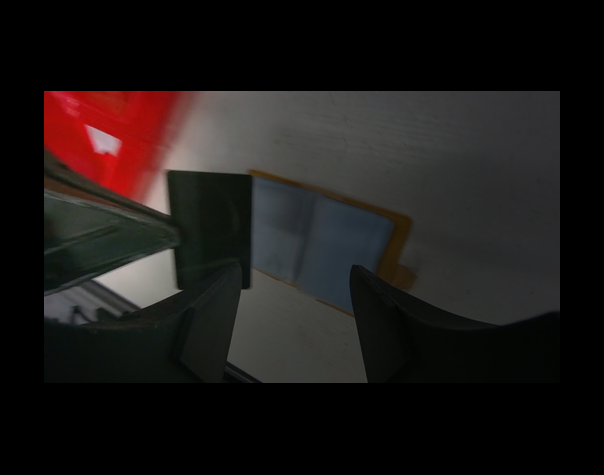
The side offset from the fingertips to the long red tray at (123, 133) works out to 176 millimetres left.
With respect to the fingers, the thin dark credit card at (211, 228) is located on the left.
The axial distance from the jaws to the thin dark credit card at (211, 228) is 34 millimetres.
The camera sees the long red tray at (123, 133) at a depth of 266 millimetres.
